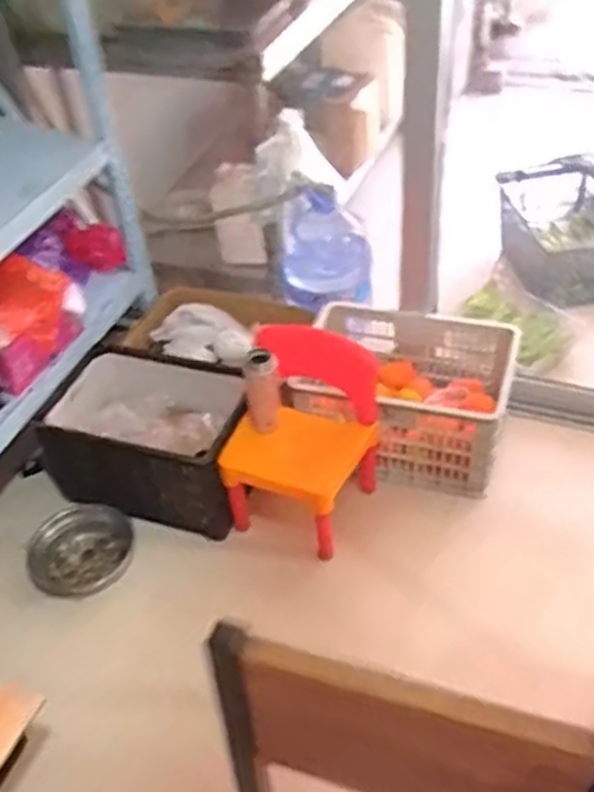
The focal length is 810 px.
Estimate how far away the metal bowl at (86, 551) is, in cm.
174.0
